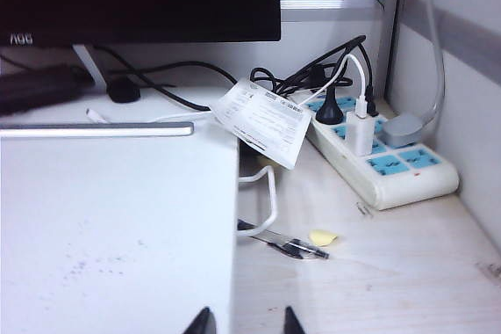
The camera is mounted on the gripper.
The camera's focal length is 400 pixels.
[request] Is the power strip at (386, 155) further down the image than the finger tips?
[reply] No.
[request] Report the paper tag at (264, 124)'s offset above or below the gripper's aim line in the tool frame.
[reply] Down by 12 centimetres.
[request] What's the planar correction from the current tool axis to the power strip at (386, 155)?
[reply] Right by 11 centimetres / down by 14 centimetres.
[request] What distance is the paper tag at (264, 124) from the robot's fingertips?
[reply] About 36 centimetres.
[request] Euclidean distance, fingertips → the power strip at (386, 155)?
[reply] About 36 centimetres.
